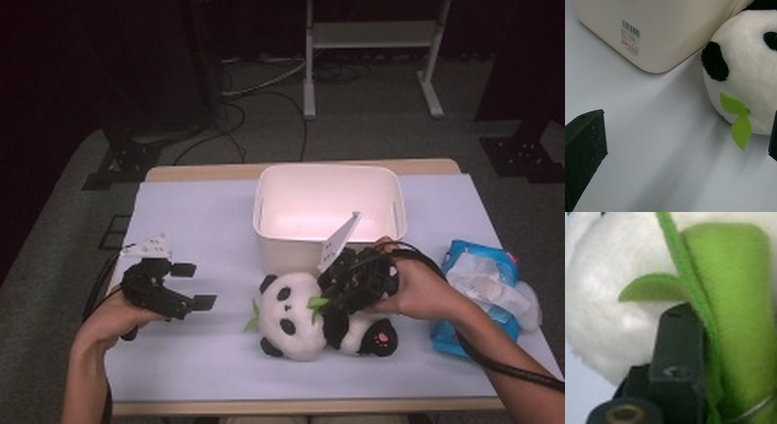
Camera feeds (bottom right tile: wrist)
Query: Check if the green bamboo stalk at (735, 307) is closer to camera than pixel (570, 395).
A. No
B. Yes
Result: B.
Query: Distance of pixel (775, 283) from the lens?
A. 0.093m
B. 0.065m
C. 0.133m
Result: A.
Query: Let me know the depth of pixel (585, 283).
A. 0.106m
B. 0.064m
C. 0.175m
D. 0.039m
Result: A.
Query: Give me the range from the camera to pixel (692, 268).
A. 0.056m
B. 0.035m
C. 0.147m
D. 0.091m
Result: D.
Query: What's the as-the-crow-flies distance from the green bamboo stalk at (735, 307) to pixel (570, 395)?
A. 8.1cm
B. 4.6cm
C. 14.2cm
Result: C.
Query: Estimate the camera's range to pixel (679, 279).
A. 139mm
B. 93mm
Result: B.
